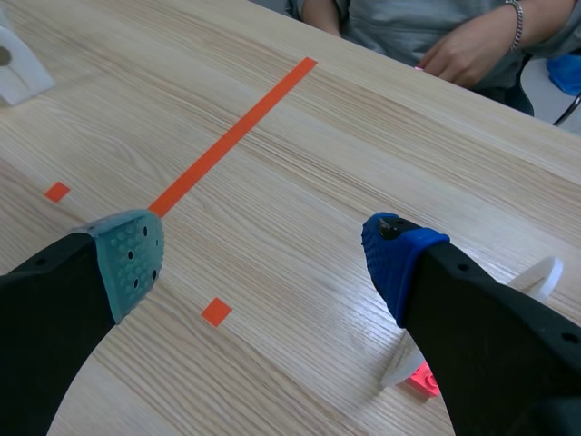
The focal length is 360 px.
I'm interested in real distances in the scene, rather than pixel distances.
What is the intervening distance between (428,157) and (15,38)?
1.572 ft

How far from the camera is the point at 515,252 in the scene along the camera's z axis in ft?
1.115

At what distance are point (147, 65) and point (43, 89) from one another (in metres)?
0.130

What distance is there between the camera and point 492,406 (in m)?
0.074

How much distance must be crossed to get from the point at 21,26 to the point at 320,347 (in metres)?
0.605

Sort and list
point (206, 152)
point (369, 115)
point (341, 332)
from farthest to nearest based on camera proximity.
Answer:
point (369, 115)
point (206, 152)
point (341, 332)

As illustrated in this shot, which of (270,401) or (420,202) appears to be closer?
(270,401)

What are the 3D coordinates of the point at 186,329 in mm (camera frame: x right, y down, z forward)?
(-93, 96, 301)

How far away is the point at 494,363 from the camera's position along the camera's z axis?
73mm

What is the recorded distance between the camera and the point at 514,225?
13.94 inches

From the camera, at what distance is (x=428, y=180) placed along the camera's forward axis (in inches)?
14.98

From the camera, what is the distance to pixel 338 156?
1.296 ft

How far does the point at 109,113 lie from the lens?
425 millimetres

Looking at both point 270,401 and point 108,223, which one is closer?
point 108,223

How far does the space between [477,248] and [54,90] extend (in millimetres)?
527

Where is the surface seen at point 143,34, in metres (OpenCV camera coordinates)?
(-0.217, -0.260, 0.501)

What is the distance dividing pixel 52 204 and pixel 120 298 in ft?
1.051

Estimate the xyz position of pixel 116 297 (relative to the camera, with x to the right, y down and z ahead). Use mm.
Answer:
(-54, 25, 107)

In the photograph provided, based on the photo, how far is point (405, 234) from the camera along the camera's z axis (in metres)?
0.104

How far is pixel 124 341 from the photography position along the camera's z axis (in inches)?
11.62

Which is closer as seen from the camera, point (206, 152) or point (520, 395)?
point (520, 395)

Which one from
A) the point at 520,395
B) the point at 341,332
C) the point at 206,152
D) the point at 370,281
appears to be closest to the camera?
the point at 520,395
